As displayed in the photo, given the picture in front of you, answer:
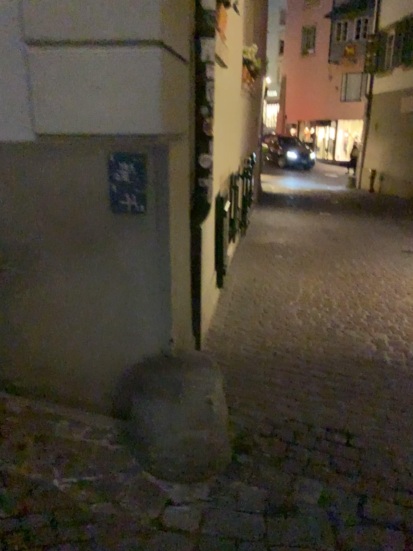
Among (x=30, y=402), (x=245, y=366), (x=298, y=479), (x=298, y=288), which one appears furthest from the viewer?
(x=298, y=288)

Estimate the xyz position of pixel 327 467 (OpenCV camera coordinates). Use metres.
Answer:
(0.53, 0.86, 1.99)

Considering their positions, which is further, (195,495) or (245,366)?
(245,366)

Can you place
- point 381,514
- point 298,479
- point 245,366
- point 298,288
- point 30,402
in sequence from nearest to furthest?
point 381,514 → point 298,479 → point 30,402 → point 245,366 → point 298,288

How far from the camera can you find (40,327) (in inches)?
80.1

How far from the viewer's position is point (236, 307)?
12.9ft

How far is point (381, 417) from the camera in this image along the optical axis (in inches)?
93.5

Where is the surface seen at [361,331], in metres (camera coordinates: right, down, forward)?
(1.20, 0.48, 3.53)

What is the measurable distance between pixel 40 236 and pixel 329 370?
6.34ft

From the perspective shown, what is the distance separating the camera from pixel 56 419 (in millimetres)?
2035

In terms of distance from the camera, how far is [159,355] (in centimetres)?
200

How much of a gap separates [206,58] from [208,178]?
2.09ft

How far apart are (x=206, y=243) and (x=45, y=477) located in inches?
87.7

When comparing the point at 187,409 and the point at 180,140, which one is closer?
the point at 187,409

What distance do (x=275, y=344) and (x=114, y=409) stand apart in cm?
148

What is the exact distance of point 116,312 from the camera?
196cm

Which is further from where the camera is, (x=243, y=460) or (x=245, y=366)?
(x=245, y=366)

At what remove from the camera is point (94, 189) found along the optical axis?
5.92ft

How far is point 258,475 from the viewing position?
1930 millimetres

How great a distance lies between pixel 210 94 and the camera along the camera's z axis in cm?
263

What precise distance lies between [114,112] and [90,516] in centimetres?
149

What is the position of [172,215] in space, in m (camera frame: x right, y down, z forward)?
(-0.16, -0.25, 2.12)

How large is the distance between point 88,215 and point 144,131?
0.40 metres
